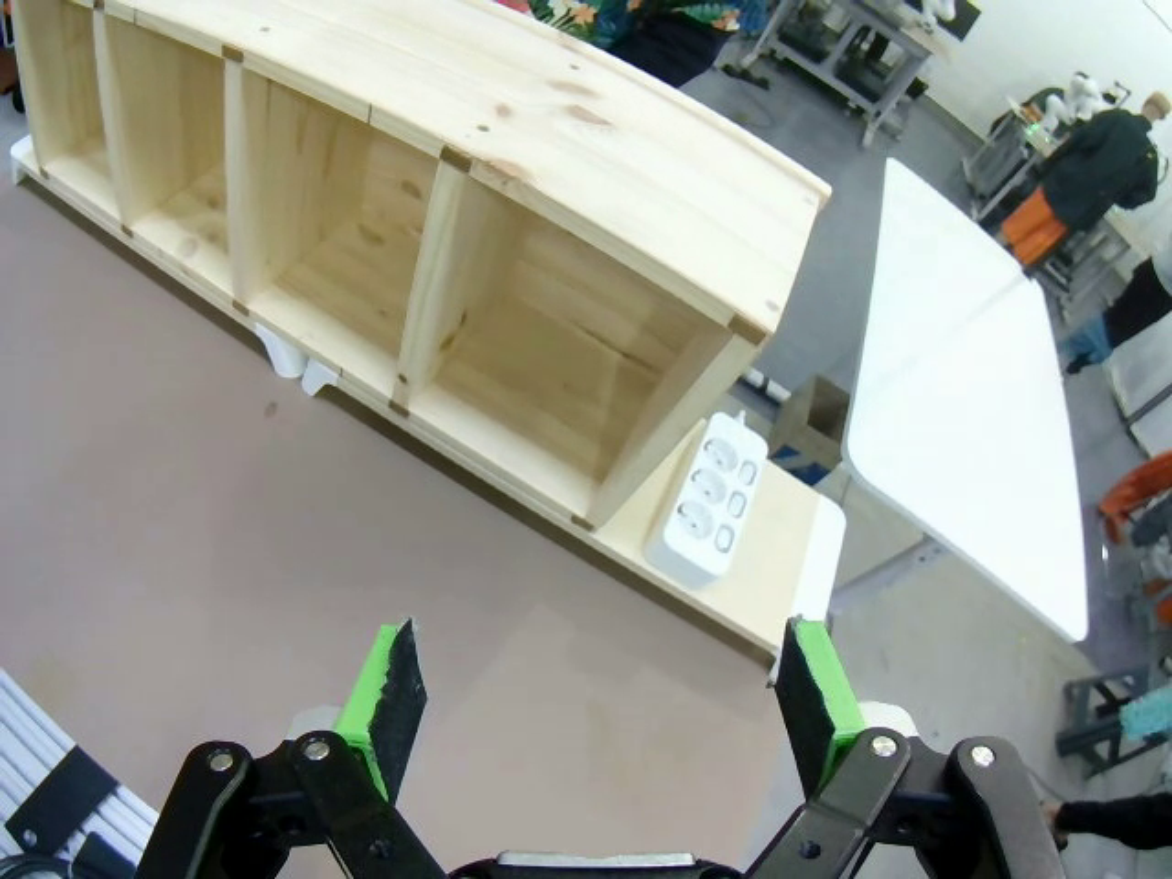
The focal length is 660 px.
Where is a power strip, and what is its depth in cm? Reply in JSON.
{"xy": [713, 495], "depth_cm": 60.7}
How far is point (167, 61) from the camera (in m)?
0.45
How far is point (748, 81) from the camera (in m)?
3.64
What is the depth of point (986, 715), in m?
1.91
